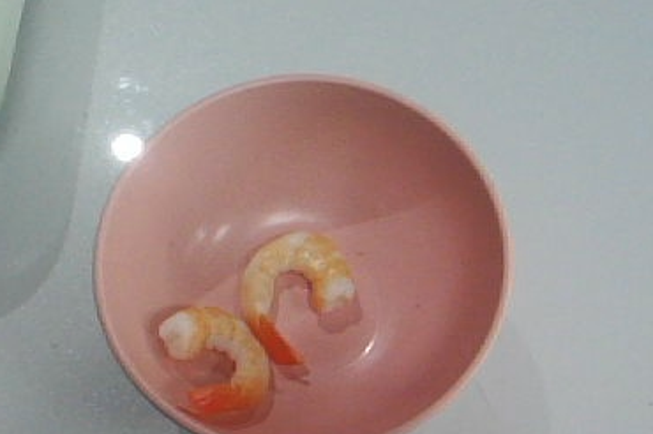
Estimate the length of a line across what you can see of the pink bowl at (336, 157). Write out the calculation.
Physical size: about 13.4 cm
Opposite edges: (96, 267), (509, 267)
Apparent size = 509 - 96 = 413 px
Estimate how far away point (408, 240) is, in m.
0.32
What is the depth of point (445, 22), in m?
0.39
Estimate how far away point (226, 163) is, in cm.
32.1
